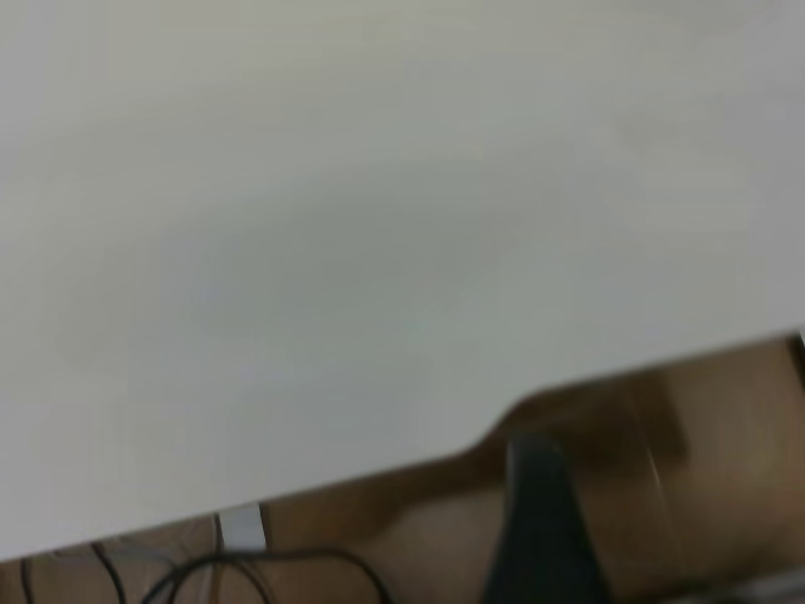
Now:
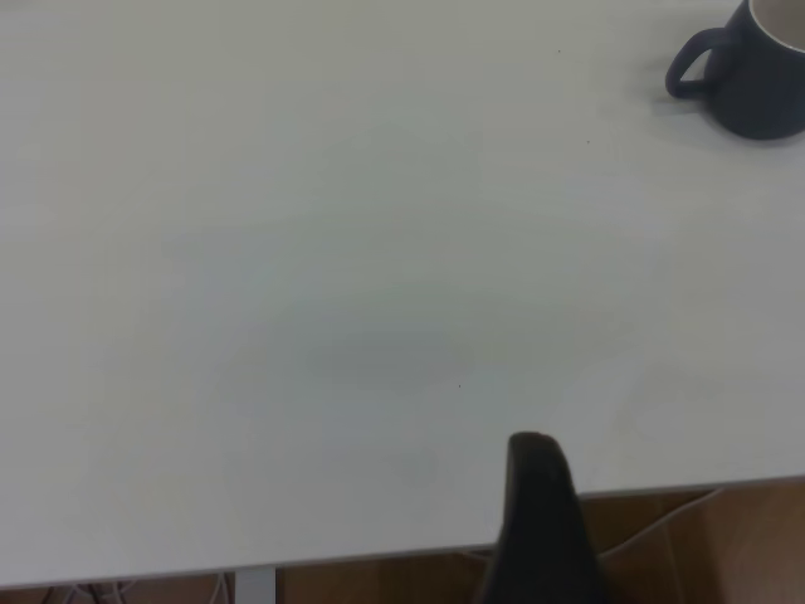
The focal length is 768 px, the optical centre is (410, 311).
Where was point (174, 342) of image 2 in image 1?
[83, 296]
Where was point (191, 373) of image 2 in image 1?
[108, 326]
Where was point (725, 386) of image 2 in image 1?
[664, 258]
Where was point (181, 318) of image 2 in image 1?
[86, 268]
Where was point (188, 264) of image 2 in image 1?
[81, 207]
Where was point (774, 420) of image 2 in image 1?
[715, 286]
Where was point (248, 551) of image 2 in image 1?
[203, 500]
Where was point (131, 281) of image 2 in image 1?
[22, 234]
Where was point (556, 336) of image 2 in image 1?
[489, 231]
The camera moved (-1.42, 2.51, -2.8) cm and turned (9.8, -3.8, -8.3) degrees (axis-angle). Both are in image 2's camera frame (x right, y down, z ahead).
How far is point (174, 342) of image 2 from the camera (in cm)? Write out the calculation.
Match in image 1: (83, 296)
Lens distortion: small
Without the rotation = (83, 296) rotated by (-9.8, 3.8, 8.3) degrees = (136, 384)
Disparity in y = 384 - 342 = 42 px
Pixels from centre = 384 - 311 = 73 px
Depth = (focal length * move down - pixels from centre * move ahead) / disparity = (768 * 2.51 - 73 * (-2.8)) / 42 = (1927.68 - (-204.4)) / 42 = 2132.08 / 42 = 50.8 cm
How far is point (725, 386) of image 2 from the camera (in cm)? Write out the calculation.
Match in image 1: (664, 258)
Lens distortion: small
Without the rotation = (664, 258) rotated by (-9.8, 3.8, 8.3) degrees = (719, 432)
Disparity in y = 432 - 386 = 46 px
Pixels from centre = 432 - 311 = 121 px
Depth = (focal length * move down - pixels from centre * move ahead) / disparity = (768 * 2.51 - 121 * (-2.8)) / 46 = (1927.68 - (-338.8)) / 46 = 2266.48 / 46 = 49.3 cm
